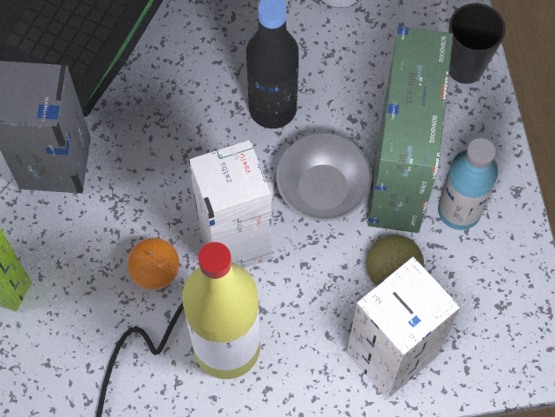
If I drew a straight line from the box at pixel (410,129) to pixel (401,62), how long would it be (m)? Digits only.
0.08
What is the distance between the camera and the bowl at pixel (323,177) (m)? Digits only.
1.46
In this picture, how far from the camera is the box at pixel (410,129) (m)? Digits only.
1.28
